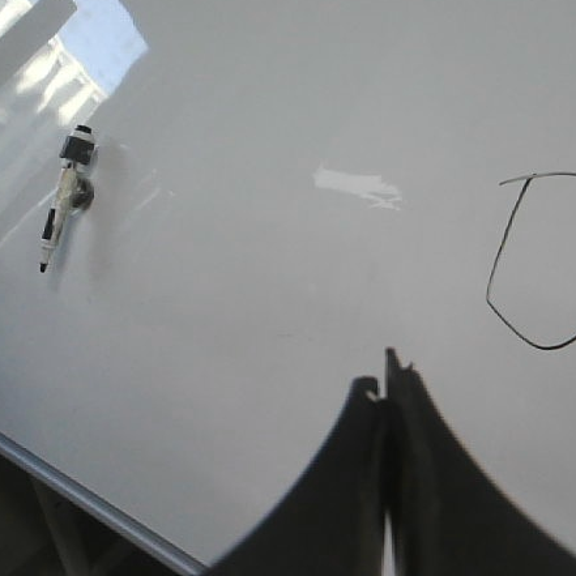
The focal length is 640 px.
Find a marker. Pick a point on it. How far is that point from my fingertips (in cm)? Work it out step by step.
Where the fingertips would meet: pixel (393, 423), depth ≈ 11.7 cm
Marker: pixel (77, 148), depth ≈ 59.0 cm
Ahead = object depth − fingertip depth = 59.0 − 11.7 = 47.3 cm
Right of the fingertips ≈ -27.6 cm
Down from the fingertips ≈ -12.2 cm
Straight-line distance = √(ahead² + right² + down²) = √(47.3² + (-27.6)² + (-12.2)²) = 56.1 cm
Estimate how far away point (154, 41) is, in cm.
59.3
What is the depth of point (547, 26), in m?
0.427
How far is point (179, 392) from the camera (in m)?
0.541
